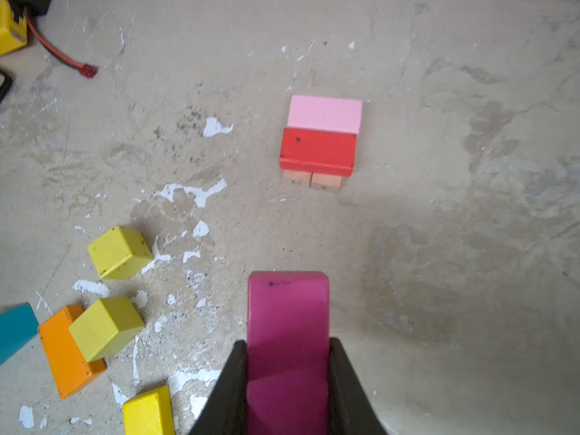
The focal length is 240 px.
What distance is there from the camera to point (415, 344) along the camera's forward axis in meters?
0.187

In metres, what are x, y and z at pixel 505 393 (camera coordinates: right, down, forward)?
(0.150, 0.115, 0.177)

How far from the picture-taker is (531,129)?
0.223 meters

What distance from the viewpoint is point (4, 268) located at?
0.723ft

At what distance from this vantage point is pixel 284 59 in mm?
259

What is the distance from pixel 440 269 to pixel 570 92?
200 millimetres

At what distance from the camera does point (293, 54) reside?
260 mm

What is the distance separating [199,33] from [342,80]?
0.172 meters

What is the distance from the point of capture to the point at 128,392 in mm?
190

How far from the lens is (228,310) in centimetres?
20.0

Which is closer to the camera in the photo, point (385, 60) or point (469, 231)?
point (469, 231)

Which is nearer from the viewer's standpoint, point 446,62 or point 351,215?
point 351,215

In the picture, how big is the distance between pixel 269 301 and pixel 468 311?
181mm

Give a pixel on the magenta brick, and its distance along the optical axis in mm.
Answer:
(288,313), 85 mm

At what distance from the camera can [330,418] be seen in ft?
0.271

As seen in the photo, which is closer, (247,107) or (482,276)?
(482,276)

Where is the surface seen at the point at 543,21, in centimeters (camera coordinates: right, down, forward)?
(25.2, -18.3, 25.1)

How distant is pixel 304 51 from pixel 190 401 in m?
0.320
